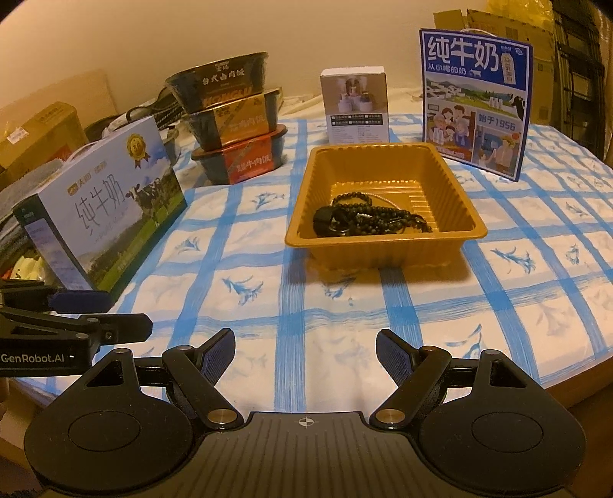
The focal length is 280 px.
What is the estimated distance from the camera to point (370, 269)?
0.327 m

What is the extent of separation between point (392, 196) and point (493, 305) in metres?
0.244

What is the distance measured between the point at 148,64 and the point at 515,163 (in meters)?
1.570

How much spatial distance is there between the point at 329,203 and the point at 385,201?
0.090 meters

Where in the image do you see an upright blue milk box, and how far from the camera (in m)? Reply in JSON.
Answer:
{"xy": [475, 100], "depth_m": 0.405}

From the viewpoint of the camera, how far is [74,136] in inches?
29.32

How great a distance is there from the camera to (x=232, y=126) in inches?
19.45

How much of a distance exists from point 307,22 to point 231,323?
1340mm

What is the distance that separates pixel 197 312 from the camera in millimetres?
312

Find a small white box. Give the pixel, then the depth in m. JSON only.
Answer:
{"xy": [356, 107], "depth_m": 0.521}

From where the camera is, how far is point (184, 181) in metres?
0.638

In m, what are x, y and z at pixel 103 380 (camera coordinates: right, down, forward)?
(-0.061, 0.035, 0.065)

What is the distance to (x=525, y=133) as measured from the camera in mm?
368

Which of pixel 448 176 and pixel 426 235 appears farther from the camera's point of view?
pixel 448 176

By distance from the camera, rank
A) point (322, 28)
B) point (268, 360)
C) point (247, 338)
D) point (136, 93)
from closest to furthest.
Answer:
point (268, 360) → point (247, 338) → point (322, 28) → point (136, 93)

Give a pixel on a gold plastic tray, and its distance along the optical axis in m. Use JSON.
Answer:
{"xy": [452, 191], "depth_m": 0.325}

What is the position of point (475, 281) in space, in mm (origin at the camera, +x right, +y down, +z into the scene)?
(194, 19, 286)

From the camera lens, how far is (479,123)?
1.411 feet

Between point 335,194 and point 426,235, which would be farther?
point 335,194

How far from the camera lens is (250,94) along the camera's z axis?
0.476 m

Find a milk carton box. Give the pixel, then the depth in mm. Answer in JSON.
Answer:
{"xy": [103, 214], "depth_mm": 332}
